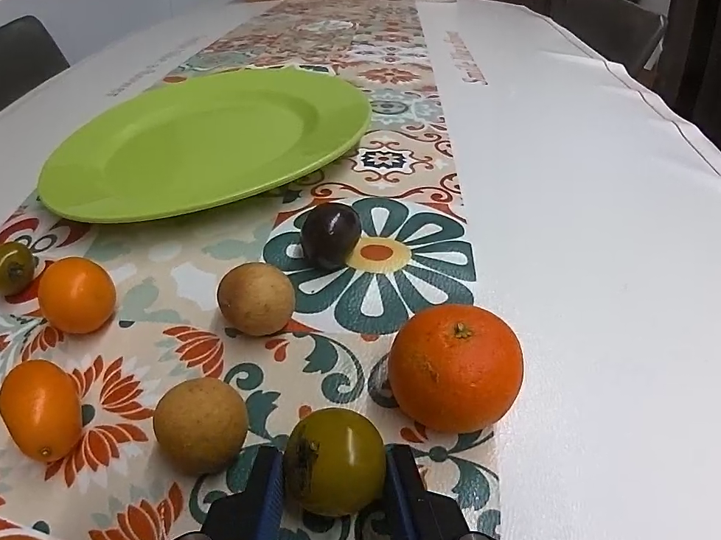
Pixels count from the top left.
Were the wrist camera rolled upside down about its lens axis, would the oval orange fruit at x=40, y=409 show up to the right or left of the dark plum?
right

Picture this frame reflected across its vertical center line. On which side of the dark plum, left or right, does the tan round fruit at x=200, y=423 land?
right

If the tan round fruit at x=200, y=423 had been mistakenly moved to exactly where the green-yellow fruit at x=335, y=460 is, which way would it need to go back in the image, right or left?
left

For a narrow frame that holds only half the photo, left or right, which half should go in so the oval orange fruit at x=40, y=409 is included?
left

Where should a robot be, left or right of the small green fruit at x=11, y=269, to pull it away from the side edge of the picture it's nearest?
right

If a ripple spread out evenly in all directions from the camera, which object would it pass first, the oval orange fruit at x=40, y=409 or the small green fruit at x=11, y=269?
the oval orange fruit

